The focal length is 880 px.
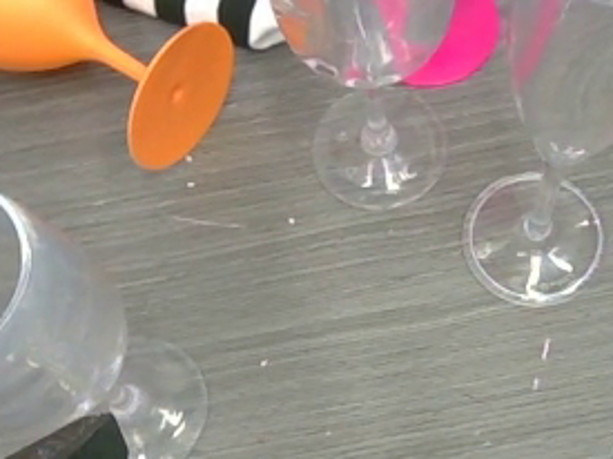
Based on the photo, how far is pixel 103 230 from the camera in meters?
0.448

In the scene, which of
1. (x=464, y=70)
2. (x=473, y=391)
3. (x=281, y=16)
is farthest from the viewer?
(x=464, y=70)

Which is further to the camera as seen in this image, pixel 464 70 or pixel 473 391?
pixel 464 70

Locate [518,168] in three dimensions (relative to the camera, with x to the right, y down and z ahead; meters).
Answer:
(0.105, -0.030, 0.431)

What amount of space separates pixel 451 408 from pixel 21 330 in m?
0.211

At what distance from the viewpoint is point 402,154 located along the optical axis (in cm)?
44.2

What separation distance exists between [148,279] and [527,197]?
0.620ft

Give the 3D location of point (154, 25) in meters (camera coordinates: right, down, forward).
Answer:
(-0.080, -0.107, 0.490)

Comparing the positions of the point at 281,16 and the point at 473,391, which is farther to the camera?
the point at 473,391

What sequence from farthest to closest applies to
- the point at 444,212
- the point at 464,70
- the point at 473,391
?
the point at 464,70 → the point at 444,212 → the point at 473,391

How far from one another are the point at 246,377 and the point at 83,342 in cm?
14.6

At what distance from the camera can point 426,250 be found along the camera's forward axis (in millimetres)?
420

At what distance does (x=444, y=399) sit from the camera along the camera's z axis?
0.390 meters

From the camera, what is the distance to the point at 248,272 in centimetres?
42.8

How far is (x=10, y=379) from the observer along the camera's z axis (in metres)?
0.251

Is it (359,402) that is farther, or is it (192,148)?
(192,148)

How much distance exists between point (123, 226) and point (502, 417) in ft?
0.684

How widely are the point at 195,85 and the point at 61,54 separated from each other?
6.8 cm

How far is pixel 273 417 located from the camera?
1.304 feet

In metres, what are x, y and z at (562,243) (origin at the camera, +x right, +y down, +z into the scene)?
(0.123, 0.007, 0.413)

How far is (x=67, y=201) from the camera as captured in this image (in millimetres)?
457

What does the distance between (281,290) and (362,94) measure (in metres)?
0.112

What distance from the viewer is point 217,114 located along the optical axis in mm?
464
